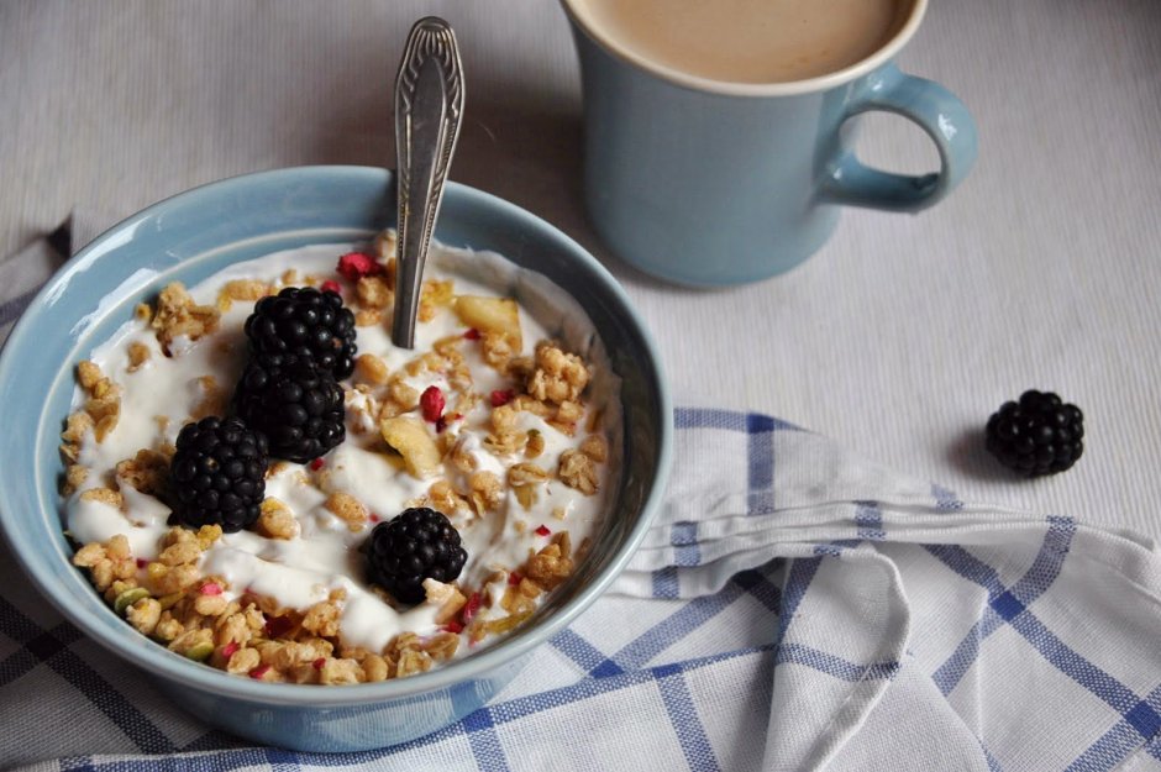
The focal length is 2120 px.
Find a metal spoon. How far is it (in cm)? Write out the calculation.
Pixel: (421, 155)
Edges: (404, 347), (436, 19)
Apparent size = √((436 - 404)² + (347 - 19)²) = 330 px
True size ≈ 8.2 cm
Distance from the camera = focal length × true size / apparent size = 2120 × 8.2 / 330 = 52.7 cm
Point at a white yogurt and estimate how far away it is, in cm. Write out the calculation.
Pixel: (352, 460)
Edges: (82, 463), (619, 426)
Apparent size = √((619 - 82)² + (463 - 426)²) = 538 px
True size ≈ 12.7 cm
Distance from the camera = focal length × true size / apparent size = 2120 × 12.7 / 538 = 50.0 cm
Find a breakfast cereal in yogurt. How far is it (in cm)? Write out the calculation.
Pixel: (339, 463)
Edges: (67, 503), (615, 419)
Apparent size = √((615 - 67)² + (503 - 419)²) = 554 px
True size ≈ 13.0 cm
Distance from the camera = focal length × true size / apparent size = 2120 × 13.0 / 554 = 49.7 cm
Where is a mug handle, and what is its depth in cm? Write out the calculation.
Pixel: (928, 119)
Edges: (854, 205), (950, 92)
Apparent size = √((950 - 854)² + (205 - 92)²) = 148 px
True size ≈ 3.9 cm
Distance from the camera = focal length × true size / apparent size = 2120 × 3.9 / 148 = 55.9 cm
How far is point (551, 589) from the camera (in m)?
0.488
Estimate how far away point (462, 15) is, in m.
0.663
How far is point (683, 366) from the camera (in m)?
0.588
